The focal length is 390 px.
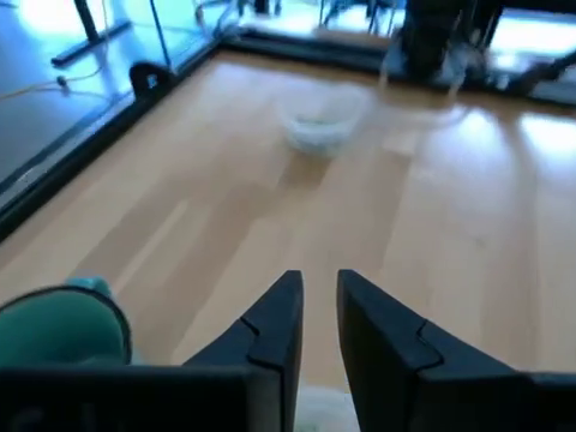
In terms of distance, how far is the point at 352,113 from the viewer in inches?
19.12

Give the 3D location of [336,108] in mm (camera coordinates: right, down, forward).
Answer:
(61, -137, 501)

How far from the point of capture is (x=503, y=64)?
2.009 feet

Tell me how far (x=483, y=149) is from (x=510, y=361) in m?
0.288

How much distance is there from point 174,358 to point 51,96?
7.912 feet

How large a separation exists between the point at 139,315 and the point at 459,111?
0.501 metres

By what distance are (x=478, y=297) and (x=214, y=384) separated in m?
0.375

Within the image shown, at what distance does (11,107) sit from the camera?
83.47 inches

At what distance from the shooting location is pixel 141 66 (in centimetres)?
58.9

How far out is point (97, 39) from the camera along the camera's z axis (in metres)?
2.585

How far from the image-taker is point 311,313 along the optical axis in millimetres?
345

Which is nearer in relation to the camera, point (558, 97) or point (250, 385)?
point (250, 385)

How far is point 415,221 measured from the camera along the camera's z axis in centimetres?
42.3

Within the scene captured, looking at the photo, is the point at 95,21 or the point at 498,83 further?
the point at 95,21

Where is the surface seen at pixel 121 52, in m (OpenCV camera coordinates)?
(-1.110, -1.092, 2.540)

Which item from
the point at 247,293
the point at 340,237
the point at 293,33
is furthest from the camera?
the point at 293,33

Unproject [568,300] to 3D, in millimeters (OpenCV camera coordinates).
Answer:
(251, 76, 355)

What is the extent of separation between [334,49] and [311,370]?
0.544 meters

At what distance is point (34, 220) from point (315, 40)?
534mm

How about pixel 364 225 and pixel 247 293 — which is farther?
pixel 364 225

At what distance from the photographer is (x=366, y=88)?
0.615 m

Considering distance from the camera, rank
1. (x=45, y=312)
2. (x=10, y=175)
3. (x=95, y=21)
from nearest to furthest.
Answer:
(x=45, y=312) < (x=10, y=175) < (x=95, y=21)

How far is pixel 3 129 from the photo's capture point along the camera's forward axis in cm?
198.1
